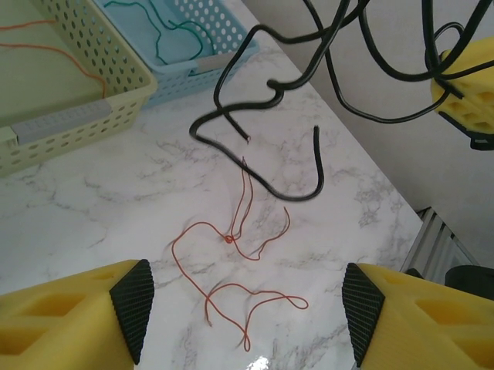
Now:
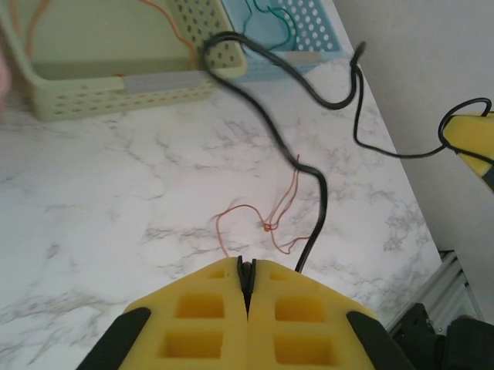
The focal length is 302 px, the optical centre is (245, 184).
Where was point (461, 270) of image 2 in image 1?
[443, 224]
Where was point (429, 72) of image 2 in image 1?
[353, 46]
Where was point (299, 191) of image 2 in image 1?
[256, 193]
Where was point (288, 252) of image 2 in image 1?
[258, 258]
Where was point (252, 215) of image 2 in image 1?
[210, 231]
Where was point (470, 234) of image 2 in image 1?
[440, 186]
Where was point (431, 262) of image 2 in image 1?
[412, 225]
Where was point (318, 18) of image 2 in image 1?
[227, 20]
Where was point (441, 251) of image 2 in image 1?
[418, 211]
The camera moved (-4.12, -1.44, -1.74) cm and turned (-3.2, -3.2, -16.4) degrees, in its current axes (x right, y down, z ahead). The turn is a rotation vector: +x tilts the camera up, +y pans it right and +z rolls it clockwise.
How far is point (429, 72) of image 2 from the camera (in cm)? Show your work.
Same point in image 1: (353, 46)
Lens distortion: small
With the camera's turn undone = (353, 46) rotated by (3.2, 3.2, 16.4) degrees = (414, 62)
Shift in x = 414 - 429 = -15 px
Pixels from centre = 414 - 245 = 169 px
Depth = (focal length * move right - pixels from centre * move ahead) / shift = (302 * (-4.12) - 169 * (-1.74)) / (-15) = (-1244.24 - (-294.06)) / (-15) = -950.18 / (-15) = 63.3 cm
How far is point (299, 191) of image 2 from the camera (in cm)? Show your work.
Same point in image 1: (256, 193)
Lens distortion: small
With the camera's turn undone = (256, 193) rotated by (3.2, 3.2, 16.4) degrees = (272, 182)
Shift in x = 272 - 299 = -27 px
Pixels from centre = 272 - 245 = 27 px
Depth = (focal length * move right - pixels from centre * move ahead) / shift = (302 * (-4.12) - 27 * (-1.74)) / (-27) = (-1244.24 - (-46.98)) / (-27) = -1197.26 / (-27) = 44.3 cm
